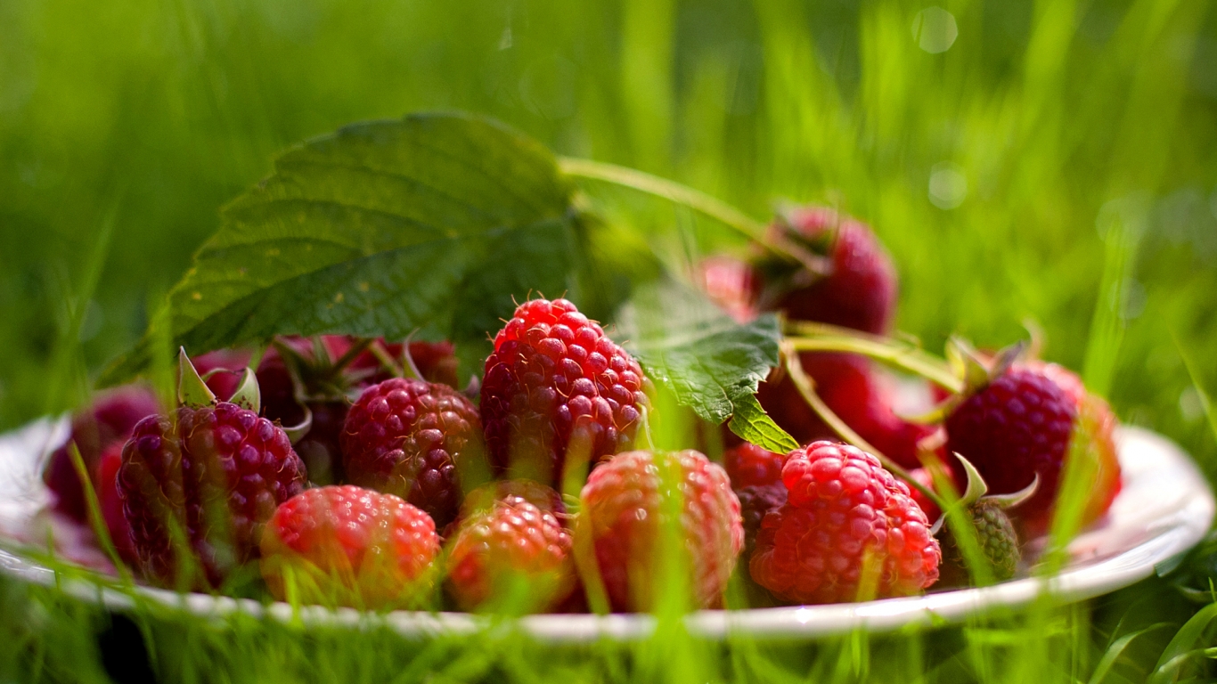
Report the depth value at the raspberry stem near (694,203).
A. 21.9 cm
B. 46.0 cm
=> A
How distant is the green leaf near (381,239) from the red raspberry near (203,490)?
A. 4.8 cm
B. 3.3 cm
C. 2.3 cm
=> A
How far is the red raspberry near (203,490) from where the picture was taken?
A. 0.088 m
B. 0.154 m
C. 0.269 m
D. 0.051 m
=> B
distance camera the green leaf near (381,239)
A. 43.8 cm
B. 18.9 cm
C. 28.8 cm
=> B
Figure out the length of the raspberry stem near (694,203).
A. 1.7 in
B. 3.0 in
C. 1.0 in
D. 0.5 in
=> A
